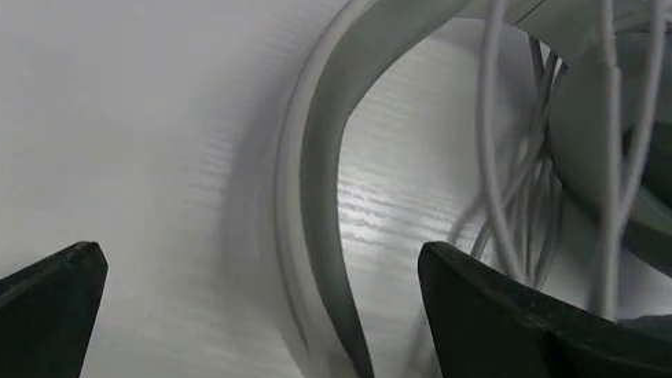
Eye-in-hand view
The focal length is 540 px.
**Question:** Give me the side offset to the grey ear cup at pixel (671,226), measured from the fingertips. Tell me briefly.
**Answer:** 137 millimetres to the right to line up with the grey ear cup at pixel (671,226).

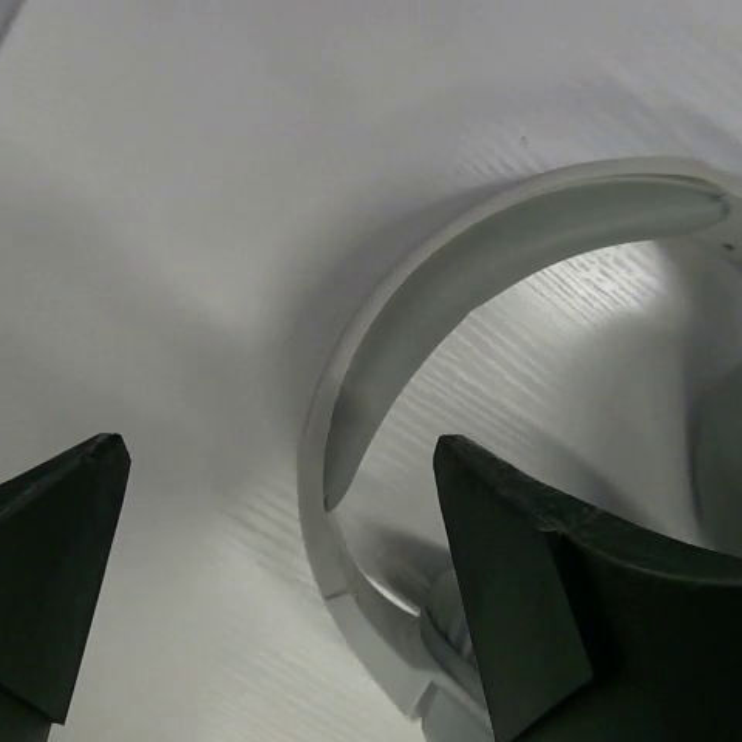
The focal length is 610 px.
**Question:** Give me the side offset to the white plastic over-ear headphones, measured from the fingertips. Tell me briefly.
**Answer:** 81 millimetres to the right to line up with the white plastic over-ear headphones.

